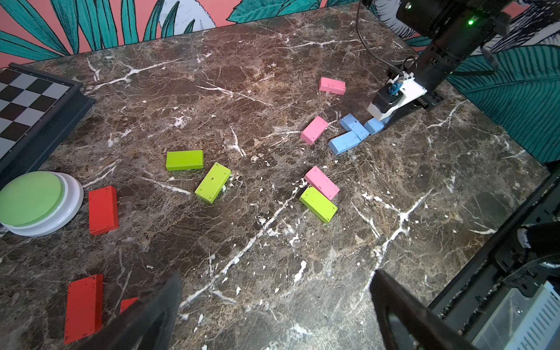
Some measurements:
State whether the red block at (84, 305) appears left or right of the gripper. Left.
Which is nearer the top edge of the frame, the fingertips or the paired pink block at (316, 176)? The paired pink block at (316, 176).
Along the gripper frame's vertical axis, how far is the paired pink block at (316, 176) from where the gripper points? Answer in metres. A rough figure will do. 0.08 metres down.
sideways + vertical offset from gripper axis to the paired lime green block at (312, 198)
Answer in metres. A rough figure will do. 0.06 metres right, 0.10 metres down.
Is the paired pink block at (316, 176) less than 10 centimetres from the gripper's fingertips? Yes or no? No.
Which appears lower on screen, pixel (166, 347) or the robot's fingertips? Pixel (166, 347).
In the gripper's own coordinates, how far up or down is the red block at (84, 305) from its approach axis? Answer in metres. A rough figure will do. 0.15 metres down.
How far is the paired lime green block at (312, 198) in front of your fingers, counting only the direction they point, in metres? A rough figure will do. About 0.22 metres.
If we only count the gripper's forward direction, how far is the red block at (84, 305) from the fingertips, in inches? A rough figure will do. About 3 inches.
